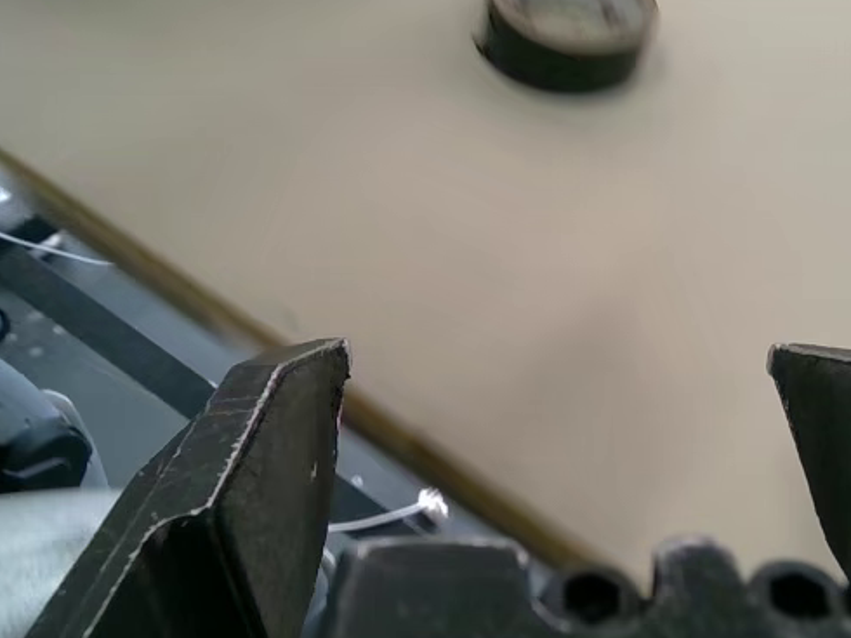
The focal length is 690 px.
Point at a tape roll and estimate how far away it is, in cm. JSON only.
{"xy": [563, 16], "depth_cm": 20.2}
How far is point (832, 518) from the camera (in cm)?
8.8
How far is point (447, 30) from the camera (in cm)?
21.2
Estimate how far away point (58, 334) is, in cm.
100.7
